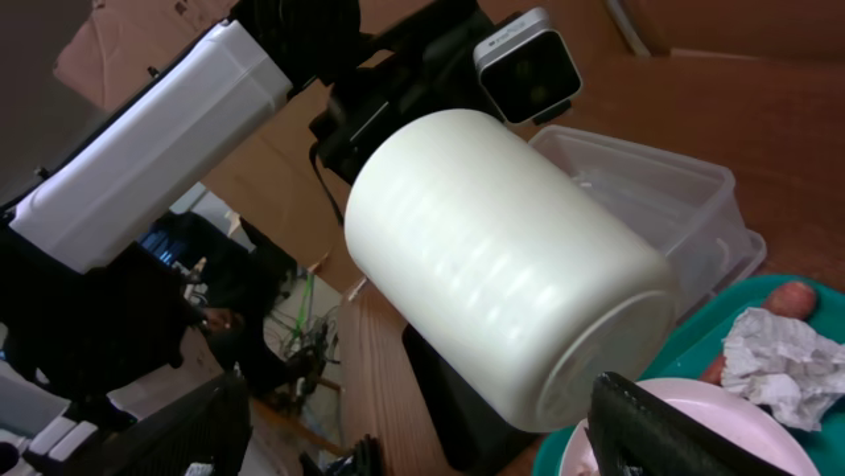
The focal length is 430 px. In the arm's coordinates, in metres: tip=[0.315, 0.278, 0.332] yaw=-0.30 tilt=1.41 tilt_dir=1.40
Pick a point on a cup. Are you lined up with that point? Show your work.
Cup: at (502, 266)
Spot straight below the gripper: below the picture
Error right in the picture ≈ 0.026 m
Error up in the picture ≈ 0.023 m
Picture right, in the arm's axes = (cos(yaw), sin(yaw)) = (cos(-0.30), sin(-0.30)) = (0.955, -0.296)
Picture up, in the arm's axes = (-sin(yaw), cos(yaw)) = (0.296, 0.955)
Move = error right × picture right + error up × picture up = 0.026 × (0.955, -0.296) + 0.023 × (0.296, 0.955) = (0.032, 0.014) m
New position = tip + move = (0.315, 0.278) + (0.032, 0.014) = (0.347, 0.292) m
Length of the move = √(0.032² + 0.014²) = 0.035 m
Lined up (within 0.02 m)? 0.035 ≥ 0.02, so no
